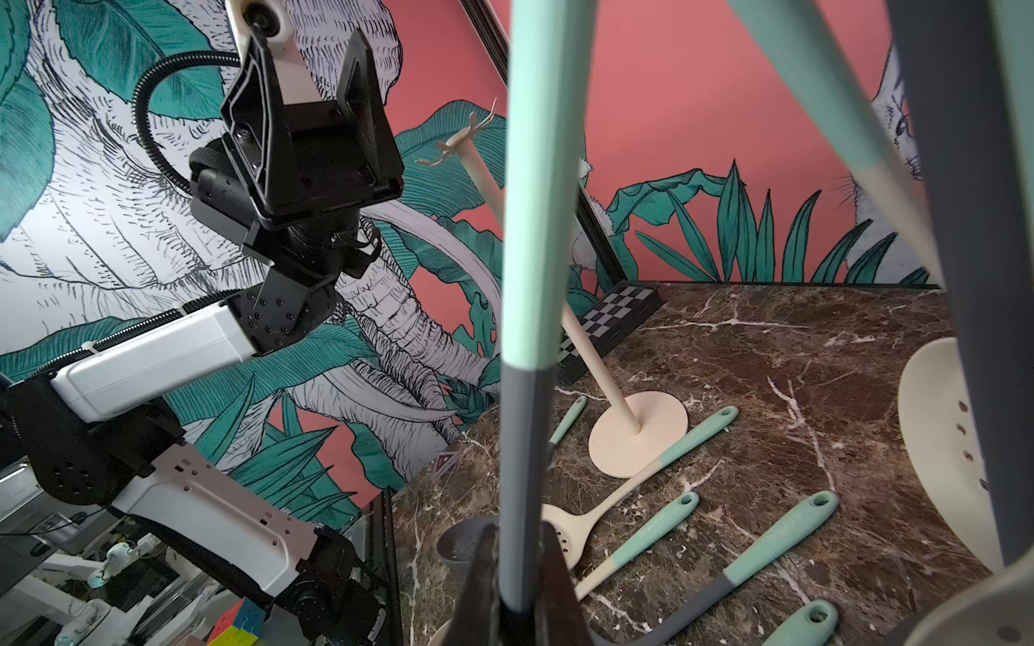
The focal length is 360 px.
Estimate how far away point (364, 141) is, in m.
0.258
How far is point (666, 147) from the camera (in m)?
0.611
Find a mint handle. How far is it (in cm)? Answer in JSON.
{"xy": [816, 507], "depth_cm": 30.2}
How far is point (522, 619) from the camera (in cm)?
6.8
